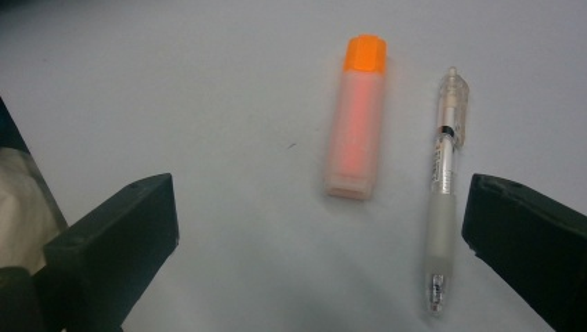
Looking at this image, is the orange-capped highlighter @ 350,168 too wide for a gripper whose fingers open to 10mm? yes
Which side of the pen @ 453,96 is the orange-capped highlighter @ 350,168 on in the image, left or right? left
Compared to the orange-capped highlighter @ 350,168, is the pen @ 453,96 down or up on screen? up
